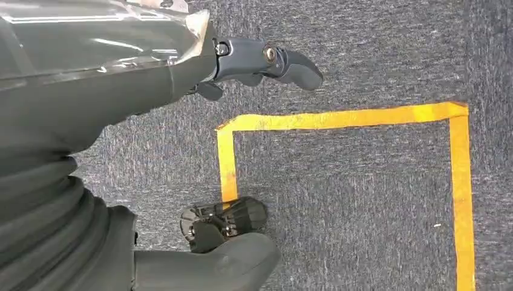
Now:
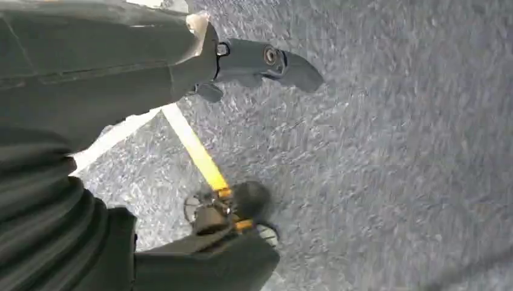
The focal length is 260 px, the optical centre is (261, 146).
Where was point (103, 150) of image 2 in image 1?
hidden
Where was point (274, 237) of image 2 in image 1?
hidden
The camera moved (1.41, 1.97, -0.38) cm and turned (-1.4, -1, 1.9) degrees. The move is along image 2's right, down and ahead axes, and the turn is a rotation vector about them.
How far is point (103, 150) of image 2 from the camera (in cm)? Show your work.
Match in image 1: hidden, so can't triangulate
Depth by eye: about 58.4 cm
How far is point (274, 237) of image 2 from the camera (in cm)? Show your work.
Match in image 1: hidden, so can't triangulate
Depth by eye: about 55.7 cm
